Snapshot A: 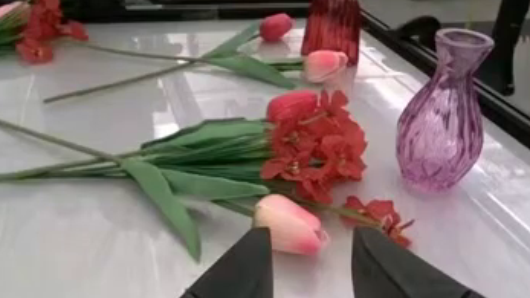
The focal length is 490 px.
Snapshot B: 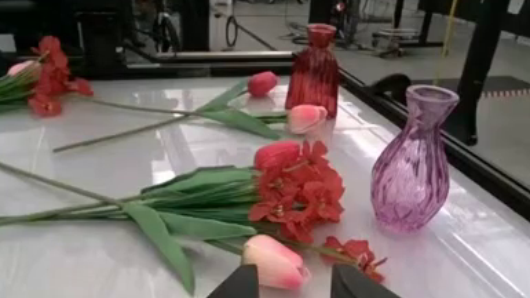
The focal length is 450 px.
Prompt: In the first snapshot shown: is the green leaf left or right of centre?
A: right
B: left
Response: B: left

